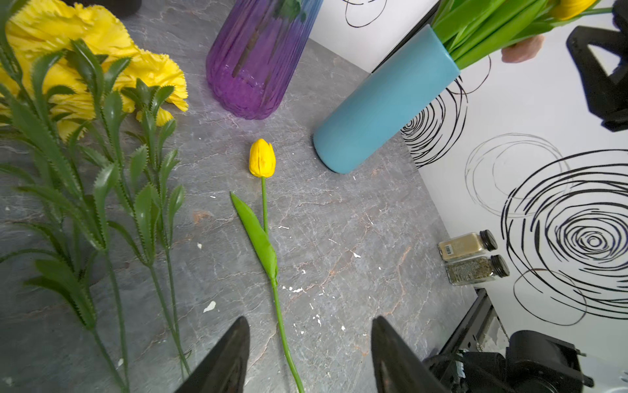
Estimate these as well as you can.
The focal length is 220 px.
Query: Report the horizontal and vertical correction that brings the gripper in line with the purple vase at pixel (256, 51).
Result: 6.3 cm to the left and 11.5 cm up
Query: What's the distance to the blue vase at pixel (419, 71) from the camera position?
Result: 26.6 cm
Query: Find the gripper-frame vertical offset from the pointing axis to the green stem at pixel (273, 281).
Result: 9.5 cm down
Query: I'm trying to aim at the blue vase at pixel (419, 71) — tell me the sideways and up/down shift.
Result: 13.1 cm to the right and 9.7 cm up
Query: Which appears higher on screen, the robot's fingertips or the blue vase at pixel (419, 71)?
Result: the blue vase at pixel (419, 71)
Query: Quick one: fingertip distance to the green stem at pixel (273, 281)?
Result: 15.3 cm
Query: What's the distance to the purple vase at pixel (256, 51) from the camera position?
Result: 25.0 cm
